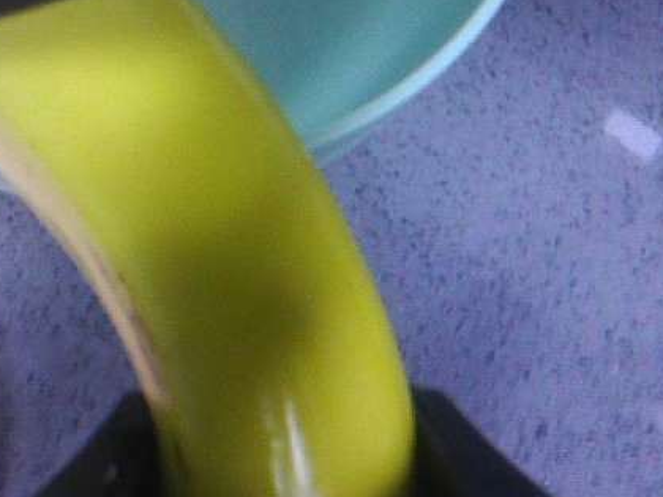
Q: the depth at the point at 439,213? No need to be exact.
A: 0.26 m
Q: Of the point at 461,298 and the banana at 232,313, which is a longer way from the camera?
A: The point at 461,298
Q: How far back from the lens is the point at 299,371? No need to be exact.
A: 0.08 m
